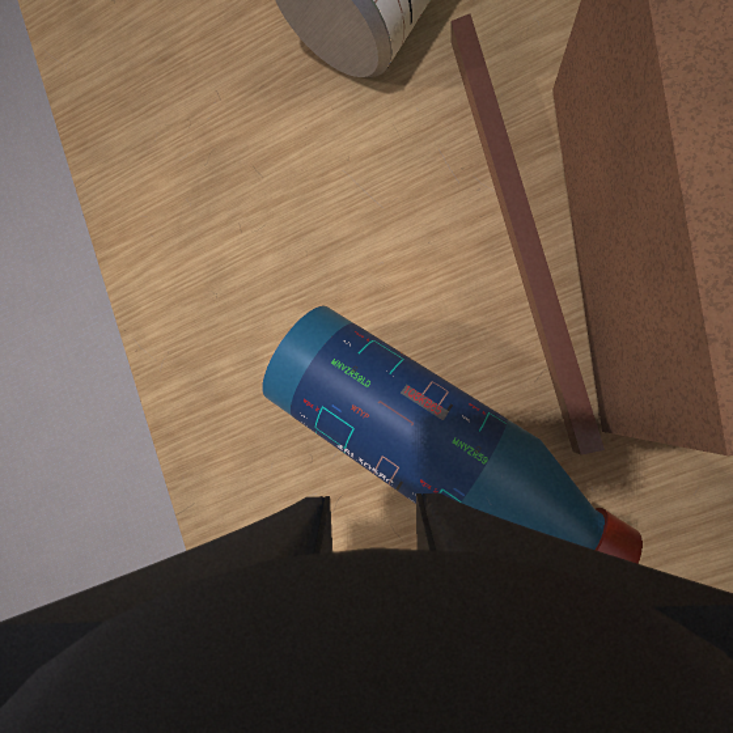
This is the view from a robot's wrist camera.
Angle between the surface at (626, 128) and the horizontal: 90 deg
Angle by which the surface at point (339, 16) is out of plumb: 0 deg
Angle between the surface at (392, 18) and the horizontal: 78 deg
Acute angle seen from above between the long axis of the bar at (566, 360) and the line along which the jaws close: 78 deg
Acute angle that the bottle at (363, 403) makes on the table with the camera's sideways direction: 33 deg
